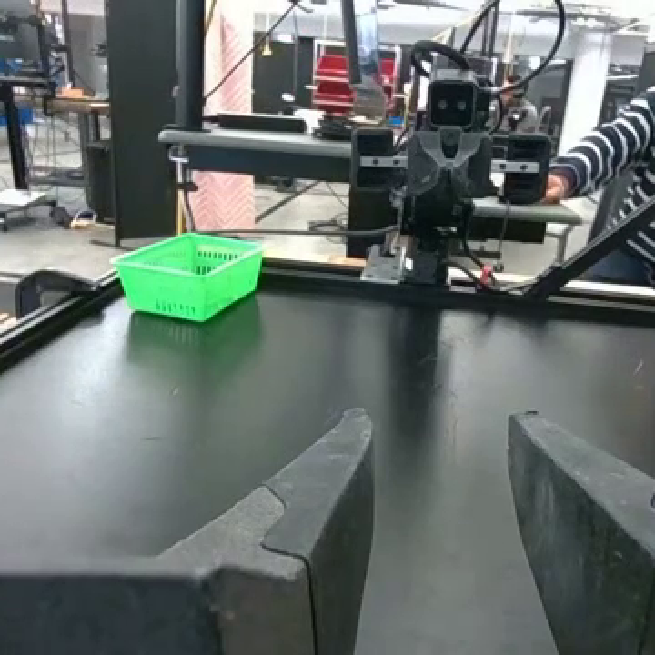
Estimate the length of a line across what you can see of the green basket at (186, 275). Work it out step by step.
True span ≈ 15.8 cm
Opposite edges: (113, 263), (255, 287)
Span in pixels = √((255 - 113)² + (287 - 263)²) = 144 px
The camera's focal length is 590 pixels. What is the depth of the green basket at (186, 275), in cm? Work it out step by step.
Distance from the camera = focal length · true span / span in pixels = 590 · 15.8 / 144 = 64.7 cm
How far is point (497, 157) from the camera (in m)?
0.578
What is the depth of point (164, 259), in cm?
70.7
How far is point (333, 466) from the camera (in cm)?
8.2
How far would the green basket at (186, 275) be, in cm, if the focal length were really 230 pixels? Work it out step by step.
Distance from the camera = focal length · true span / span in pixels = 230 · 15.8 / 144 = 25.2 cm
